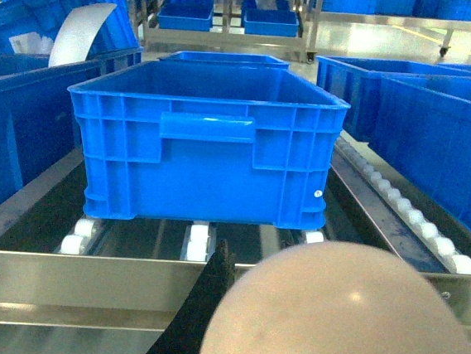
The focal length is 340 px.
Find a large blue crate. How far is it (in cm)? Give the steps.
Location: (195, 142)
Endpoints: (82, 136), (332, 150)
Size in the image = √((332 - 82)² + (150 - 136)²) = 250 px
Real size ≈ 29.1 cm
Depth = focal length · real size / size in the image = 340 · 29.1 / 250 = 39.6 cm
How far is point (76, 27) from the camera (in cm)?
70.2
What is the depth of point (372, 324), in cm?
7.0
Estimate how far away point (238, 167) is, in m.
0.39
